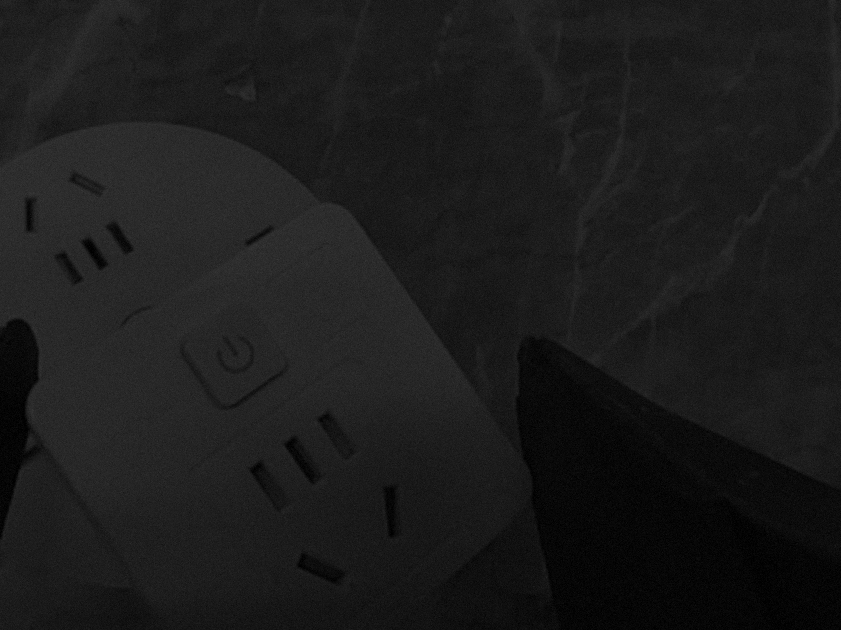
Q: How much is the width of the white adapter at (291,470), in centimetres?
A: About 5.7 cm.
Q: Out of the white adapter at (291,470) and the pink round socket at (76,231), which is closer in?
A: The white adapter.
